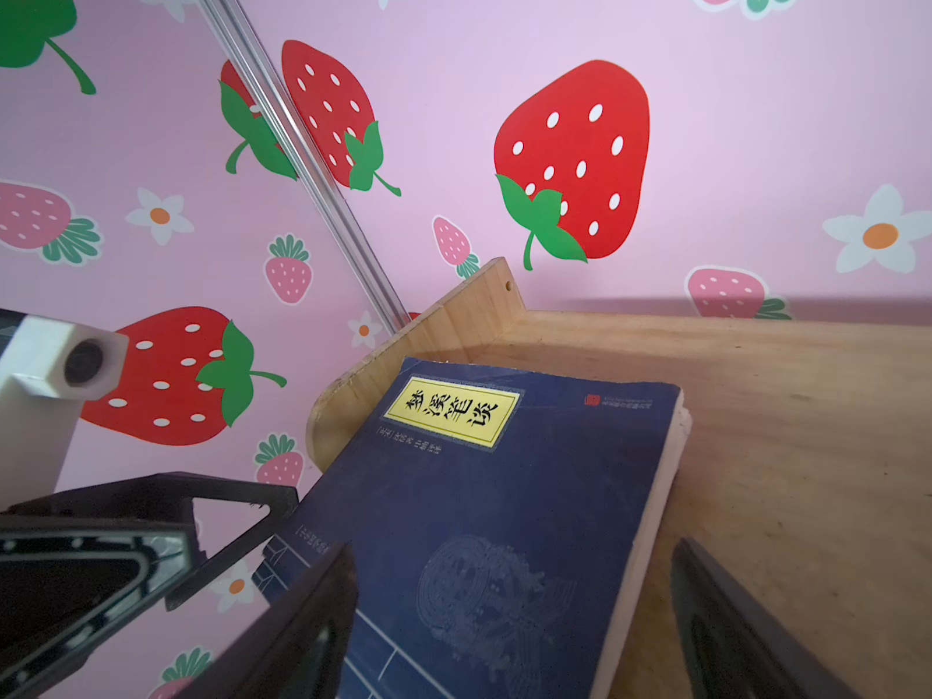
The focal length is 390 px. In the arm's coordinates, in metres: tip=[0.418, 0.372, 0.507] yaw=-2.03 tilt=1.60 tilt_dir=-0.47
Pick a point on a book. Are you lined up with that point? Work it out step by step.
Book: at (506, 515)
Where the gripper would land, going straight down: (568, 672)
Gap right in the image ≈ -0.016 m
Gap up in the image ≈ 0.052 m
Image right, in the arm's axes = (cos(yaw), sin(yaw)) = (cos(-2.03), sin(-2.03)) = (-0.443, -0.896)
Image up, in the arm's axes = (-sin(yaw), cos(yaw)) = (0.896, -0.443)
Move = gap right · image right + gap up · image up = -0.016 · (-0.443, -0.896) + 0.052 · (0.896, -0.443) = (0.054, -0.009) m
New position = tip + move = (0.418, 0.372) + (0.054, -0.009) = (0.472, 0.363) m
Length of the move = √(0.054² + (-0.009)²) = 0.055 m
Lined up (within 0.02 m)? 0.055 ≥ 0.02, so no
